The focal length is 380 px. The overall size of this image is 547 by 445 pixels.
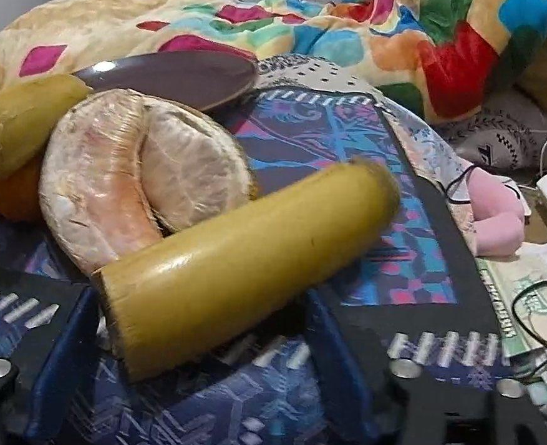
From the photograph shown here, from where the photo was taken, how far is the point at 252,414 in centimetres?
10.0

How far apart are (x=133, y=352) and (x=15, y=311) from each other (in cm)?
6.3

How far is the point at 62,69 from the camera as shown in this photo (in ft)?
1.752

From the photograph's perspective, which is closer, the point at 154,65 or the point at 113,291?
the point at 113,291

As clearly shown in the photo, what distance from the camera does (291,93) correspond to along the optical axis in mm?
273

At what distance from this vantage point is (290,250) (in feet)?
0.375

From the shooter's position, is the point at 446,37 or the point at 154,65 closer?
the point at 154,65

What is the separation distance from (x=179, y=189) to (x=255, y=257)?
64 mm

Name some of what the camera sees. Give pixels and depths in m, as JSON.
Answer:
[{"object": "peeled pomelo segments", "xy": [149, 176], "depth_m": 0.161}, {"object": "colourful blanket", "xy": [430, 46], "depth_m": 0.549}]

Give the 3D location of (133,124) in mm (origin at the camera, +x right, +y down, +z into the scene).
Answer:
(-61, -43, 158)

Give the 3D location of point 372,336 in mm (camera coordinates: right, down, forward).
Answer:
(26, 28, 93)

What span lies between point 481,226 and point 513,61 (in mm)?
280

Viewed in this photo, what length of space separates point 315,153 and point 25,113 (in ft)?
0.494

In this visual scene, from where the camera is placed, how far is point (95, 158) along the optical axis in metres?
0.148

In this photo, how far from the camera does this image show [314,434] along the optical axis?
0.098 m

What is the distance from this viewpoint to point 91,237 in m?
0.130

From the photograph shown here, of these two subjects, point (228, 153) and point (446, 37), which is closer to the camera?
point (228, 153)

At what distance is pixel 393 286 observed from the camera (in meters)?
0.138
